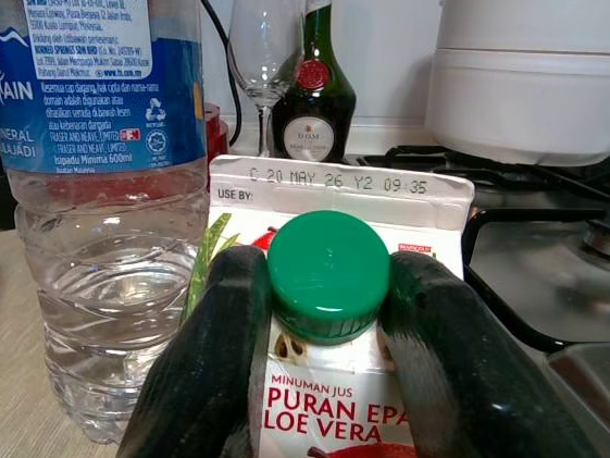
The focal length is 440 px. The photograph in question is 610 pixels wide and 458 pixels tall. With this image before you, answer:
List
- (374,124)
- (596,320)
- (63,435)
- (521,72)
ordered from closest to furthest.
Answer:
1. (63,435)
2. (596,320)
3. (521,72)
4. (374,124)

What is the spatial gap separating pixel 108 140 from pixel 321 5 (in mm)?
400

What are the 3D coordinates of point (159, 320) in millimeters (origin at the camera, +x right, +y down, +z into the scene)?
(-47, 29, 140)

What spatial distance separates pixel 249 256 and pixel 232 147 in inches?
15.85

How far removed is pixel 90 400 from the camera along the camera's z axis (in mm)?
151

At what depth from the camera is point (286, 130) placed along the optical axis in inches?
18.05

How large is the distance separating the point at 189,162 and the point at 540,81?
35.0 cm

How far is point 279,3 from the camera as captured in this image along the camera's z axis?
41.2 cm

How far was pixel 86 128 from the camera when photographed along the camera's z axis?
0.354 ft

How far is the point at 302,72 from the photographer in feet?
1.48

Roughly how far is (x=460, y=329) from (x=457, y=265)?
5.7 cm

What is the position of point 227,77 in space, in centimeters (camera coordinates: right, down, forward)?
(-8.2, -16.1, 46.3)

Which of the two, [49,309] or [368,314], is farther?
[49,309]

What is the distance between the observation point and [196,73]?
4.93 inches

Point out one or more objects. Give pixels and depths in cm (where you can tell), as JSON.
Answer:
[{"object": "green cap", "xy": [327, 261], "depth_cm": 9.9}, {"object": "wine glass", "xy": [264, 41]}, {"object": "dark bottle", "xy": [311, 85], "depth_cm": 45.2}]

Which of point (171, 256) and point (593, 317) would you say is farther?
point (593, 317)

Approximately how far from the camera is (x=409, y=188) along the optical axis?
125 mm

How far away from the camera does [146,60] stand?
0.357ft
